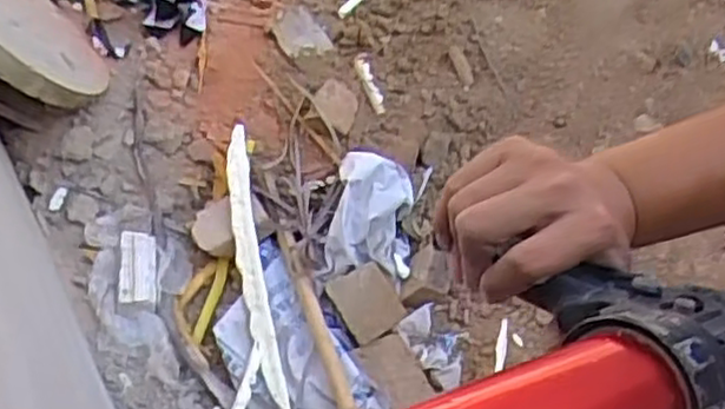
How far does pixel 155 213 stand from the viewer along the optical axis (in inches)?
71.28

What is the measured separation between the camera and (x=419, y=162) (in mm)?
1823

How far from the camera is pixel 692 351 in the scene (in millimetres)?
311

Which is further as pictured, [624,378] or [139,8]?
[139,8]

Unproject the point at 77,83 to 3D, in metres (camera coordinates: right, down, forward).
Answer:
(-0.573, -0.244, 1.714)

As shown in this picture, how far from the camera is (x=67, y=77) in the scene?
1.689 meters

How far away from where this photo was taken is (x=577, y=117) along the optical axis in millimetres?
1799

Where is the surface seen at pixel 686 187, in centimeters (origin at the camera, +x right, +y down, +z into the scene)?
(18.7, -1.0, 48.5)

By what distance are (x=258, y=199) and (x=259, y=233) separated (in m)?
0.083

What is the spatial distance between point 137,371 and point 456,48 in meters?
0.983

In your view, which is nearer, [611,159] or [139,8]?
[611,159]

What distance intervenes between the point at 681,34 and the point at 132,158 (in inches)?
50.04

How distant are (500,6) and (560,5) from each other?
14.1 cm

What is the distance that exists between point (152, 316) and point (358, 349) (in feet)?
1.328

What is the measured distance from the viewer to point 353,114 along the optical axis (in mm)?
1885

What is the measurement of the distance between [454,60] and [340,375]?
772mm

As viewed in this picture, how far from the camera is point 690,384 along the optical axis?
304mm

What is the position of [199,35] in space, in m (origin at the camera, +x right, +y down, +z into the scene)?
(-0.374, -0.388, 1.958)

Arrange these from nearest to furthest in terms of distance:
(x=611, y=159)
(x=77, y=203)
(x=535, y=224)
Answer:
(x=535, y=224)
(x=611, y=159)
(x=77, y=203)

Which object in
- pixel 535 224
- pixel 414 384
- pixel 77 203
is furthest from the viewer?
pixel 77 203

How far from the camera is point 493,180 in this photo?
44.9 centimetres

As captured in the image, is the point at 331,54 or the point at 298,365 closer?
the point at 298,365

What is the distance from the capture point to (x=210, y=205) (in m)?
1.776
